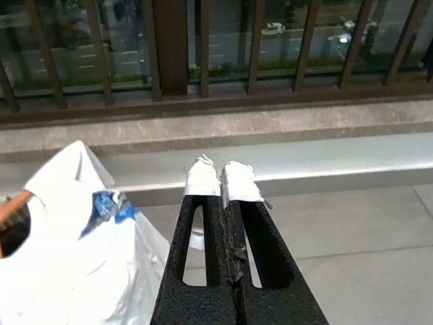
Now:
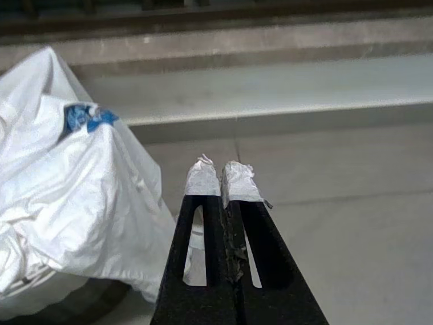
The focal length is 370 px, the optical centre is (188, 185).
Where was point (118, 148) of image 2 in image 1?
[138, 237]
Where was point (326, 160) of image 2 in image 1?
[310, 220]
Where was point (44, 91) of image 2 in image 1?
[75, 178]
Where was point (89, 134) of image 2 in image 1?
[116, 225]
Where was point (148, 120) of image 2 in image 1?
[156, 186]
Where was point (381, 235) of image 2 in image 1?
[356, 290]
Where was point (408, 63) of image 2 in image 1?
[377, 140]
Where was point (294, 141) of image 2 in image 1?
[282, 203]
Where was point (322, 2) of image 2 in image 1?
[301, 94]
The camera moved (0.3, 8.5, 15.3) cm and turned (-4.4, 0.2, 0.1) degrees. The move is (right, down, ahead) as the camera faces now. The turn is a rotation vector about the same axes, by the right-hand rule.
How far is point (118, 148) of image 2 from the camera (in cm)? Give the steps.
Match in image 1: (138, 237)
Lens distortion: small
Corrected for the turn = (138, 237) rotated by (4.4, -0.2, -0.1) degrees = (137, 208)
Disparity in y = 208 - 148 = 60 px
Pixels from centre = 208 - 185 = 23 px
Depth = (focal length · move down - pixels from centre · move ahead) / disparity = (370 · 8.5 - 23 · 15.3) / 60 = (3145 - 351.9) / 60 = 2793.1 / 60 = 46.6 cm
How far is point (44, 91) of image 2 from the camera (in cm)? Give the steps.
Match in image 1: (75, 178)
Lens distortion: small
Corrected for the turn = (75, 178) rotated by (4.4, -0.2, -0.1) degrees = (73, 150)
Disparity in y = 150 - 91 = 59 px
Pixels from centre = 150 - 185 = -35 px
Depth = (focal length · move down - pixels from centre · move ahead) / disparity = (370 · 8.5 - (-35) · 15.3) / 59 = (3145 - (-535.5)) / 59 = 3680.5 / 59 = 62.4 cm
